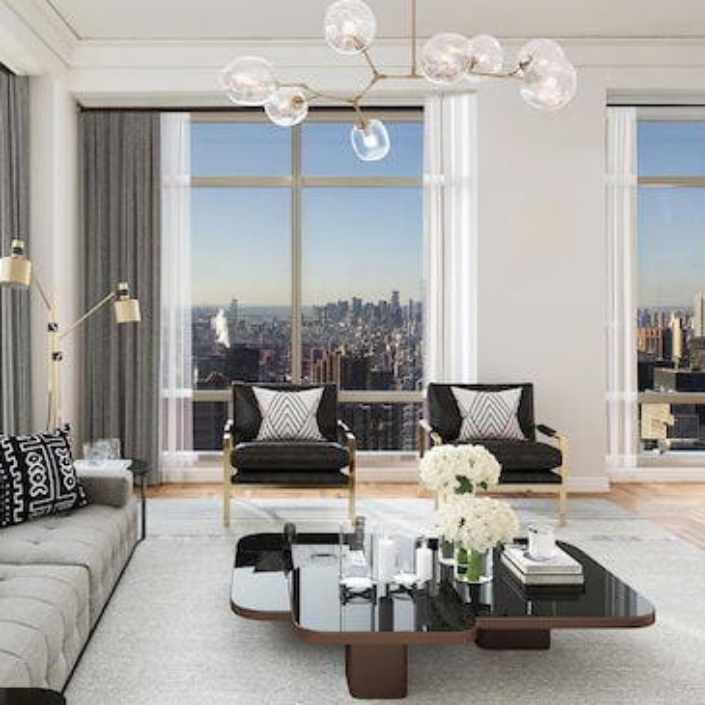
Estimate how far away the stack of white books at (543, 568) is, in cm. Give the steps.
Endpoints: (505, 565), (582, 566)
Physical size ~ 29.7 cm
Size in pixels = sqrt((582 - 505)**2 + (566 - 565)**2) = 77 px
Focal length ~ 800 px
Distance from the camera = focal length * physical size / size in pixels = 800 * 29.7 / 77 = 308.6 cm
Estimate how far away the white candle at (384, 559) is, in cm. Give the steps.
Endpoints: (383, 536), (385, 583)
Physical size ~ 17.8 cm
Size in pixels = sqrt((385 - 383)**2 + (583 - 536)**2) = 47 px
Distance from the camera = focal length * physical size / size in pixels = 800 * 17.8 / 47 = 303.0 cm
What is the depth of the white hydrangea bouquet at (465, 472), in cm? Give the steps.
Endpoints: (418, 470), (501, 468)
Physical size ~ 33.0 cm
Size in pixels = sqrt((501 - 418)**2 + (470 - 468)**2) = 83 px
Distance from the camera = focal length * physical size / size in pixels = 800 * 33.0 / 83 = 318.1 cm
